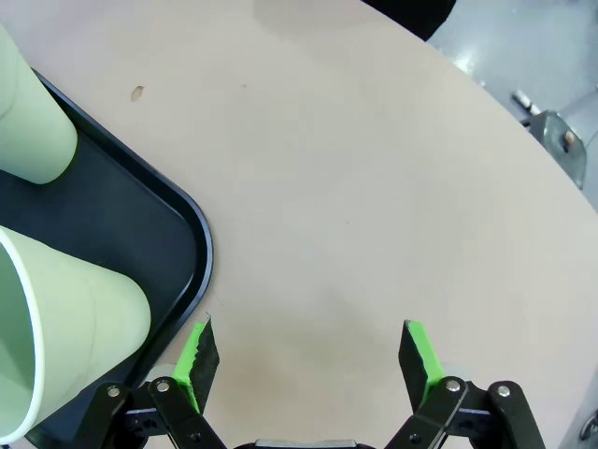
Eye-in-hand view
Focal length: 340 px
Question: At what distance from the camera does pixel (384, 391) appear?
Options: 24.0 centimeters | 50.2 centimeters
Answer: 24.0 centimeters

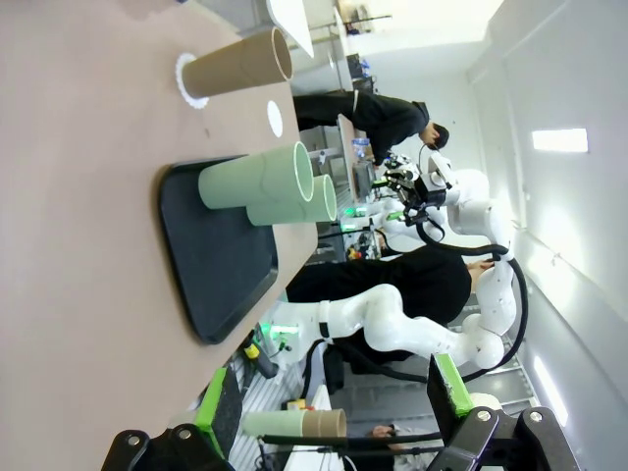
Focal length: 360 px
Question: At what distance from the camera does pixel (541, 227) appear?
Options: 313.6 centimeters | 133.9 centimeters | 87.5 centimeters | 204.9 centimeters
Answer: 313.6 centimeters

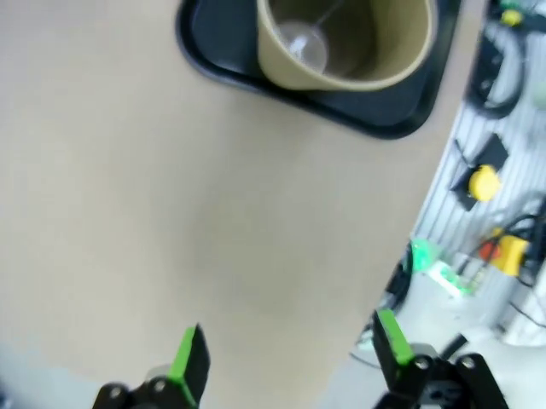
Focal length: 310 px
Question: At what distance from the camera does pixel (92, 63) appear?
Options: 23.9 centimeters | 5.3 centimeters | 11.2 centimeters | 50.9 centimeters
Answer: 23.9 centimeters

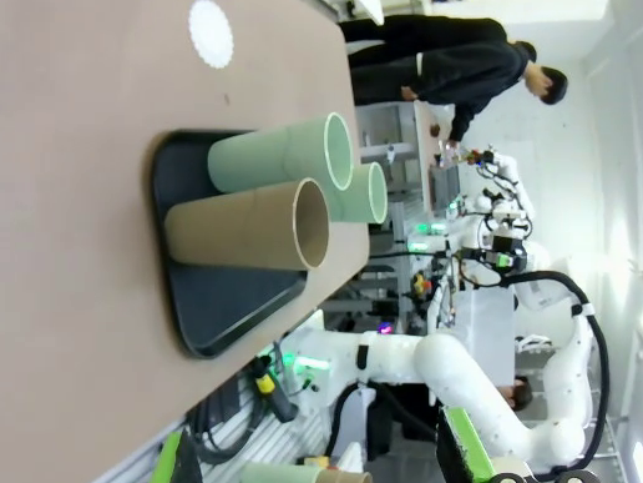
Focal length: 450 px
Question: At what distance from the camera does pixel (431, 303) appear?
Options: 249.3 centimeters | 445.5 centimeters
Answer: 249.3 centimeters

